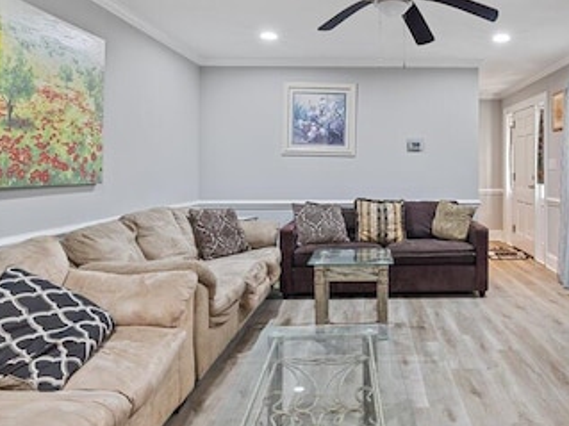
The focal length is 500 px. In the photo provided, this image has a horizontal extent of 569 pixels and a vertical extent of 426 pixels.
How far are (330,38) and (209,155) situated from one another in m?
2.05

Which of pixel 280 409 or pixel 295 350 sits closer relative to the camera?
pixel 280 409

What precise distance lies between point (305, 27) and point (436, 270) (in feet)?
8.11

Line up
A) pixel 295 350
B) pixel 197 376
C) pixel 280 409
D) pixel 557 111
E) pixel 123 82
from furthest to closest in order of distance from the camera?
pixel 557 111, pixel 123 82, pixel 197 376, pixel 295 350, pixel 280 409

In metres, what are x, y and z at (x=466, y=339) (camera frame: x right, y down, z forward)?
(1.30, 0.89, 3.41)

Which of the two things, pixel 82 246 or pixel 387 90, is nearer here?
pixel 82 246

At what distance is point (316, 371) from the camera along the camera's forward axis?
212 cm

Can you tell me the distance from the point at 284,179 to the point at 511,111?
3.83m

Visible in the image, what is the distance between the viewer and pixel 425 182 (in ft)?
17.8

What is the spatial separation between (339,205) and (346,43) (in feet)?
5.57

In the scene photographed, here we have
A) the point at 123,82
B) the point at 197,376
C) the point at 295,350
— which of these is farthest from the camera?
the point at 123,82

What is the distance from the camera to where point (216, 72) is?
5.68 meters

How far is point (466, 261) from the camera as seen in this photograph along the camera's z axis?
447 centimetres

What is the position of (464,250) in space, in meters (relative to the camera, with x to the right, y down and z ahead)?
(1.70, 0.35, 4.48)

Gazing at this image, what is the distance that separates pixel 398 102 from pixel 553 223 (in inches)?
91.5

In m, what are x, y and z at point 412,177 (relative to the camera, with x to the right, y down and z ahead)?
(1.47, -0.41, 5.44)

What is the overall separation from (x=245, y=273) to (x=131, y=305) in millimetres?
1067

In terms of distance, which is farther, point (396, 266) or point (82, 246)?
point (396, 266)

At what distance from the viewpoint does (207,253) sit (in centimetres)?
438

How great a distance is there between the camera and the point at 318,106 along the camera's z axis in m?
5.48

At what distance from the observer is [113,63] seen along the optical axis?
3.87 m

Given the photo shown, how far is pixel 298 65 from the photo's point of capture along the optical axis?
542cm

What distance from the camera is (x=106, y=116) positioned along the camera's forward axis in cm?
378
